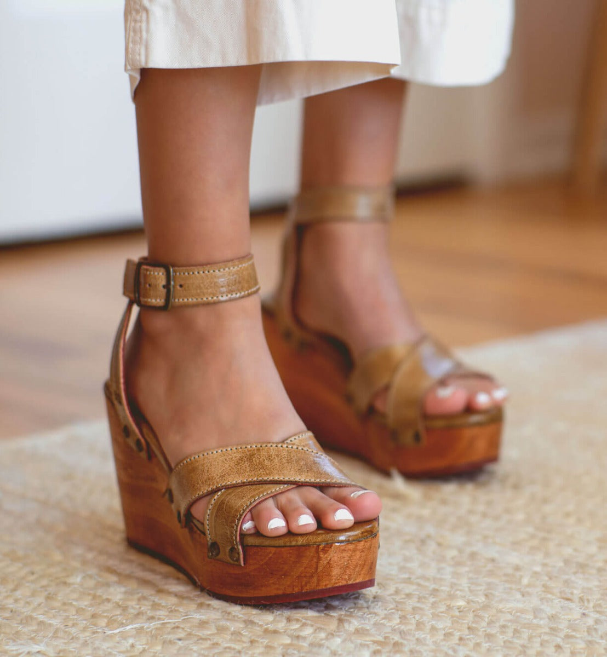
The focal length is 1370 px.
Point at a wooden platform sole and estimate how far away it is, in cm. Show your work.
Location: (262, 553)
Edges: (121, 498), (372, 585)
Span in pixels = sqrt((372 - 121)**2 + (585 - 498)**2) = 266 px
Real span ~ 14.3 cm
Depth = focal length * real span / span in pixels = 1370 * 14.3 / 266 = 73.7 cm
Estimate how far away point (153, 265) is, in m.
0.800
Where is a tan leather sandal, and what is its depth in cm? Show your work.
Location: (225, 476)
Edges: (128, 260), (288, 600)
Span in pixels = sqrt((288 - 128)**2 + (600 - 260)**2) = 376 px
Real span ~ 20.9 cm
Depth = focal length * real span / span in pixels = 1370 * 20.9 / 376 = 76.2 cm
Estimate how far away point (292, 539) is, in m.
0.729
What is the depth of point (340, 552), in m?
0.732
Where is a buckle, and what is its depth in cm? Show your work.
Location: (167, 285)
Edges: (140, 260), (169, 308)
Span in pixels = sqrt((169 - 140)**2 + (308 - 260)**2) = 56 px
Real span ~ 3.2 cm
Depth = focal length * real span / span in pixels = 1370 * 3.2 / 56 = 78.3 cm
